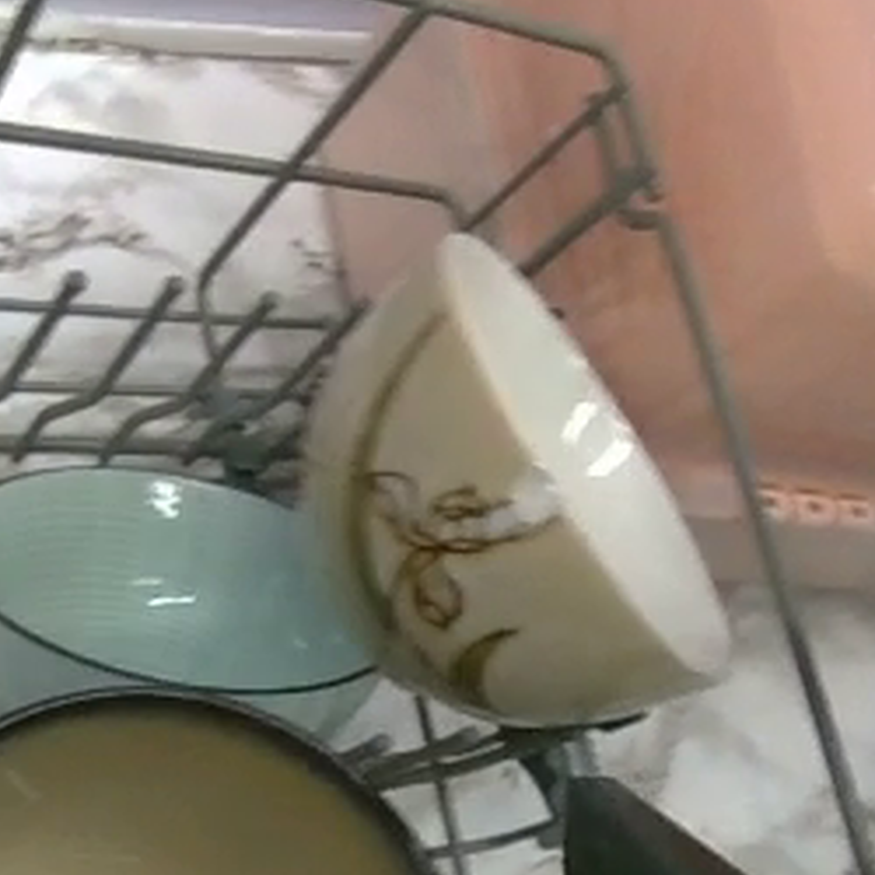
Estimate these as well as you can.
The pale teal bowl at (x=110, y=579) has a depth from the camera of 35 centimetres.
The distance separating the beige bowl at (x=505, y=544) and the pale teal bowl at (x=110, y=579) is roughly 12 centimetres.
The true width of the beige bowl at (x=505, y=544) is 7 centimetres.
